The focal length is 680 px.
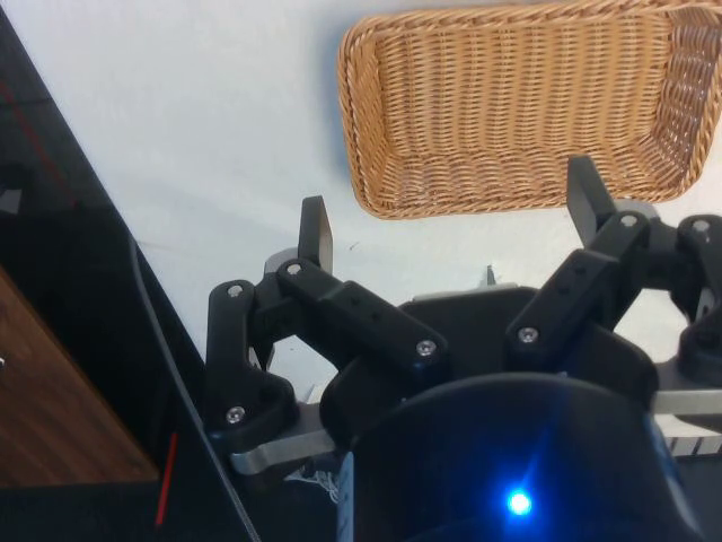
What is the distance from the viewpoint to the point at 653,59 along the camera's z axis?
0.563 m

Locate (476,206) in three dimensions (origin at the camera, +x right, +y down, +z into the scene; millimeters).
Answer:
(102, -70, 618)

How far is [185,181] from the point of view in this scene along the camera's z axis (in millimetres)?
678

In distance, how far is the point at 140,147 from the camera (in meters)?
0.648

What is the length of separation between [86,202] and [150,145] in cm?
118.9

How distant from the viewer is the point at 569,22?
1.620ft

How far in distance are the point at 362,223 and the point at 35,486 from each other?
910 mm

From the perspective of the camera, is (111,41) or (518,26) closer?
(518,26)

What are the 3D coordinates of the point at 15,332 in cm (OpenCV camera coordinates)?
(-46.5, 6.5, 92.5)

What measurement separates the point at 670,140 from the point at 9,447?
42.95 inches

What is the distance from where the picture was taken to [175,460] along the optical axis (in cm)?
128.2

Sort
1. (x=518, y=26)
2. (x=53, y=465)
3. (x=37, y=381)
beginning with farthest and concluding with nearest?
(x=53, y=465) > (x=37, y=381) > (x=518, y=26)

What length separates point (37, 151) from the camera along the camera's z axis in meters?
1.618

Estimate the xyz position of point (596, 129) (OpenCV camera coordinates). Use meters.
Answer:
(0.208, -0.138, 0.615)

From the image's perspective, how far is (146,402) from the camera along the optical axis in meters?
1.356

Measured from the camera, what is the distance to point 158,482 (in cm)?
125.1

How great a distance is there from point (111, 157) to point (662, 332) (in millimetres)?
671

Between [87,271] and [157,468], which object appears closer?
[157,468]

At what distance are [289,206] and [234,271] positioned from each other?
0.123 metres

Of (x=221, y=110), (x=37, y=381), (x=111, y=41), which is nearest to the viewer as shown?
(x=111, y=41)

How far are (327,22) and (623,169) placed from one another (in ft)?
0.957

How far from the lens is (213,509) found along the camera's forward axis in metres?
1.230

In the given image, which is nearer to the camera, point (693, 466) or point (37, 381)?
point (37, 381)
